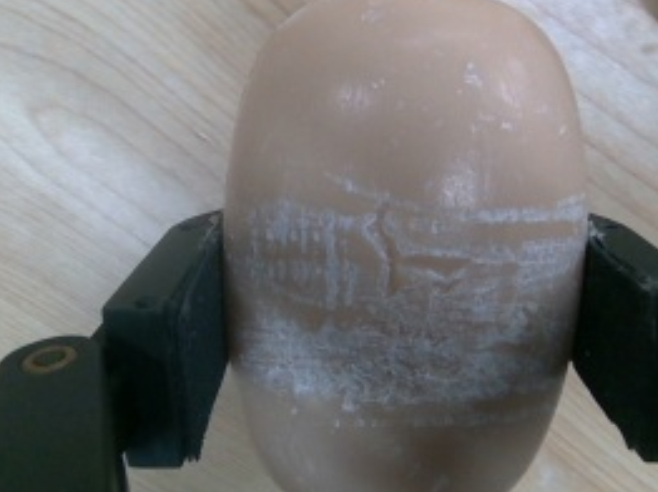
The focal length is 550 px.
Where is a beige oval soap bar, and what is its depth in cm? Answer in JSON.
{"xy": [403, 244], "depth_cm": 6.5}
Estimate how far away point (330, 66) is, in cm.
6.9
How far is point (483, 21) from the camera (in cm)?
7.1
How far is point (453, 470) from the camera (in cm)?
7.5
